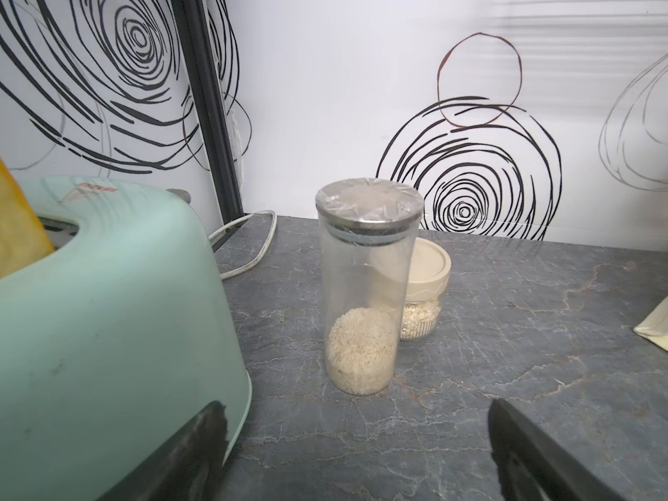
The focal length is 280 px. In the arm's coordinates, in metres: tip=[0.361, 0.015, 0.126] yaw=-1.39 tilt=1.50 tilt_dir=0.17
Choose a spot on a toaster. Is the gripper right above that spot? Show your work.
Toaster: pixel (89, 325)
Spot straight below the gripper: below the picture
Offset right in the picture ≈ -0.090 m
Offset up in the picture ≈ 0.013 m
Picture right, in the arm's axes = (cos(yaw), sin(yaw)) = (cos(-1.39), sin(-1.39)) = (0.180, -0.984)
Picture up, in the arm's axes = (-sin(yaw), cos(yaw)) = (0.984, 0.180)
Move = offset right * picture right + offset up * picture up = -0.090 * (0.180, -0.984) + 0.013 * (0.984, 0.180) = (-0.003, 0.091) m
Goal = tip + move = (0.361, 0.015) + (-0.003, 0.091) = (0.358, 0.106) m
Length of the move = sqrt((-0.003)^2 + 0.091^2) = 0.091 m
Lined up (within 0.02 m)? 0.091 >= 0.02, so no
